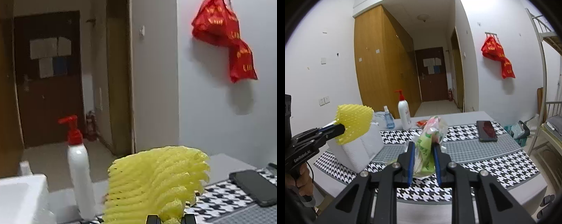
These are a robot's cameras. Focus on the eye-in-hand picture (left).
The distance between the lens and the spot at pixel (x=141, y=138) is 220 cm.
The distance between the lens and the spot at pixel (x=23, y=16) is 343 cm.
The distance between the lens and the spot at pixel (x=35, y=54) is 359 cm.
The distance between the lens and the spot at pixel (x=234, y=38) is 148 cm.
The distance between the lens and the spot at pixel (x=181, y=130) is 156 cm.
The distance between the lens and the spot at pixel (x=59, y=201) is 53 cm.
